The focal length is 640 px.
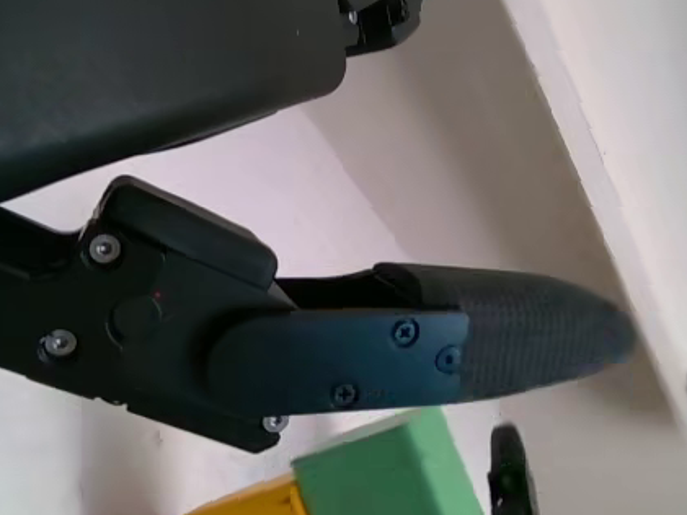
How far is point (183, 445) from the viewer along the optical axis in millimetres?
302

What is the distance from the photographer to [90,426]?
0.259 meters

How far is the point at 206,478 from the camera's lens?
30.8cm

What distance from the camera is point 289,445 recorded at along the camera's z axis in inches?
14.91

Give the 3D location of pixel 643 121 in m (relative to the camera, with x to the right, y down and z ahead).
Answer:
(0.271, -0.124, 0.596)

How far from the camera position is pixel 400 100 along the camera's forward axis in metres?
0.589

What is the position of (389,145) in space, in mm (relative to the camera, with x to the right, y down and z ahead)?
(43, -108, 621)

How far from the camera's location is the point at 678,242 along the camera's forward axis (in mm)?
665

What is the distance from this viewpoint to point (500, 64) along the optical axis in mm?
560

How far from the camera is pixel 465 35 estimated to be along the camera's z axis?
0.544 meters

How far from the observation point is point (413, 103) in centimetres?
59.2

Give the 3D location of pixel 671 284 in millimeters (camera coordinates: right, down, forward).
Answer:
(339, 27, 693)
